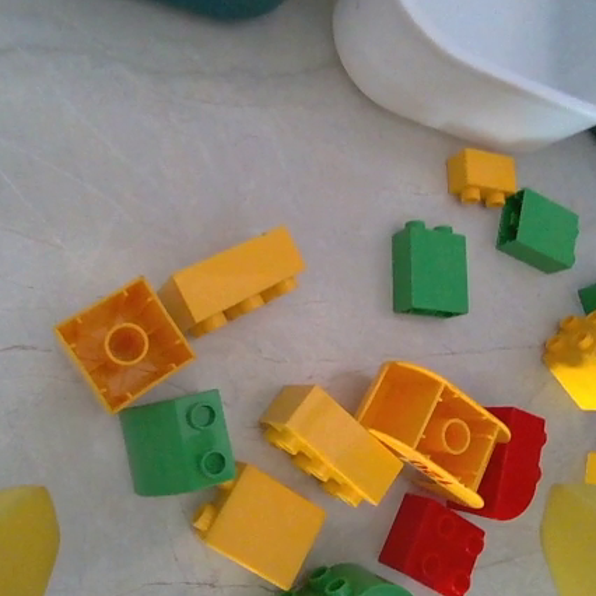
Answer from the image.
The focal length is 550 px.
**Question:** If someone slid the green brick at <176, 438> over to the green lego at <428, 256>, would it travel up or down in the frame?
**Answer:** up

**Question:** If the robot picked up the square red lego at <431, 546>, which horizontal direction would it need to carry it to reach the green brick at <176, 438>?
**Answer:** left

**Question:** is the green brick at <176, 438> left or right of the green lego at <428, 256> in this picture?
**Answer:** left

**Question:** Hey, if I nudge the gripper 10 cm forward, are the fingertips going to end up past the green brick at <176, 438>? (Y/N)
**Answer:** Y

**Question:** To decrease the distance from the square red lego at <431, 546>, which vertical direction in the image should the gripper take?
**Answer:** down

